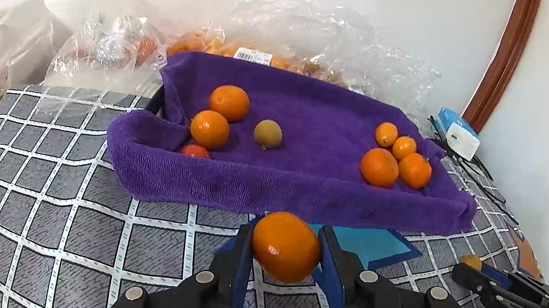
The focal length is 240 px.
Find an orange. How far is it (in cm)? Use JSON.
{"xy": [286, 245], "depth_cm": 10.1}
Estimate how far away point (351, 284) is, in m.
0.072
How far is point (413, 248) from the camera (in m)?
0.188
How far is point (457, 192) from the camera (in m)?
0.221
